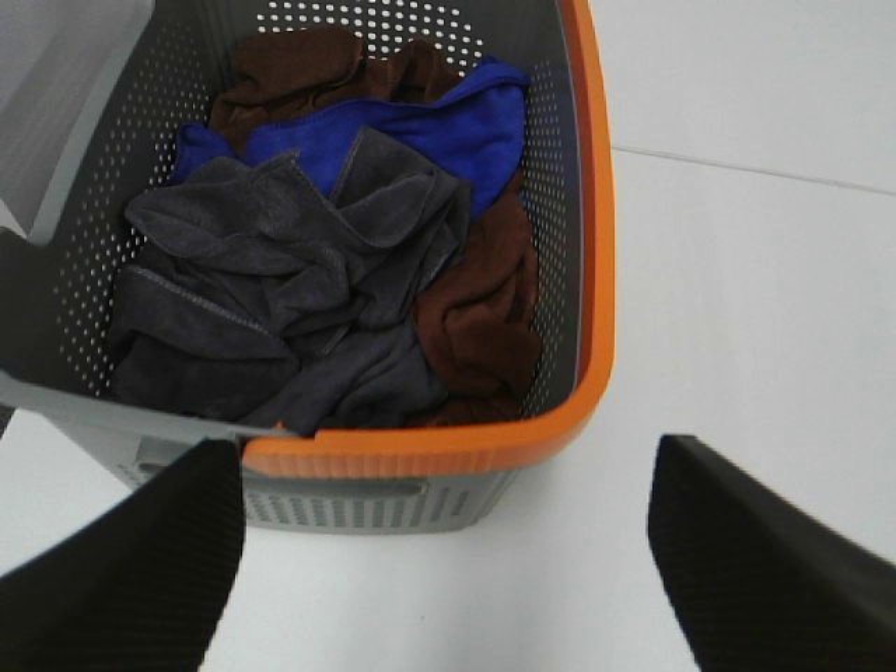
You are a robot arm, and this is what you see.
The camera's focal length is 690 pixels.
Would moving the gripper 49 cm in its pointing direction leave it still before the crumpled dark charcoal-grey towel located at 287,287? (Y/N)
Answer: N
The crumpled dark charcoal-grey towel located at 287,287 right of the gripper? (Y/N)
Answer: N
